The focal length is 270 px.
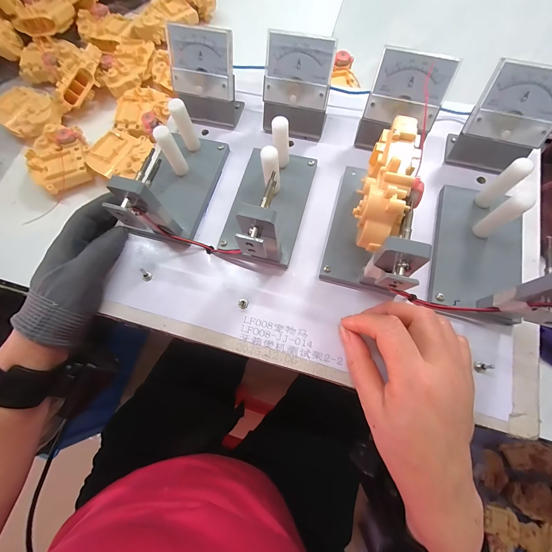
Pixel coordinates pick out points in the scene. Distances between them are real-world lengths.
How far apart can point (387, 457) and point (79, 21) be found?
2.292 feet

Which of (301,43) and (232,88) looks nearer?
(301,43)

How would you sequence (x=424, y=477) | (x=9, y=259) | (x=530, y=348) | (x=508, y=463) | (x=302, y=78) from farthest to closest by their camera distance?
(x=508, y=463) → (x=9, y=259) → (x=302, y=78) → (x=530, y=348) → (x=424, y=477)

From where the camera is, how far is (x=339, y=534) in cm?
40.6

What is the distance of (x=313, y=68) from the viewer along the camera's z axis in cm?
25.5

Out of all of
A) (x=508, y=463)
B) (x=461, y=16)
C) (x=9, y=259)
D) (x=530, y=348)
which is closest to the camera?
(x=530, y=348)

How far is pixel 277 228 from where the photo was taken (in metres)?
0.25

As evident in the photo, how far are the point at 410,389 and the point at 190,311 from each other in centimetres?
18.5

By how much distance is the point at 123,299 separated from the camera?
25.4cm

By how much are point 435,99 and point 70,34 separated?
57.5cm

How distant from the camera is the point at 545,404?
0.27 m

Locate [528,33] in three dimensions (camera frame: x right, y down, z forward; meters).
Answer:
(0.393, -0.378, 0.427)

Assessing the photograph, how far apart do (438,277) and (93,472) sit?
529mm

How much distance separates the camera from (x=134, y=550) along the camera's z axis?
187 millimetres

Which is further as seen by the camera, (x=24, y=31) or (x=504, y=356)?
(x=24, y=31)

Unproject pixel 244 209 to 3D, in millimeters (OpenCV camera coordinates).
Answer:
(-21, -44, 182)

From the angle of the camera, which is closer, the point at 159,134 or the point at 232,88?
the point at 159,134

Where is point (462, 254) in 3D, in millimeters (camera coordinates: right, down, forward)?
(164, -19, 241)

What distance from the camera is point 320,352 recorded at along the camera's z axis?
23.3 centimetres

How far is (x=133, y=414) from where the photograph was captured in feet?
1.50

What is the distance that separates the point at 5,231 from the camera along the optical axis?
392 millimetres

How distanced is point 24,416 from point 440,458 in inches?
12.88

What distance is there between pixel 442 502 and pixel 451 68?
32.1 cm
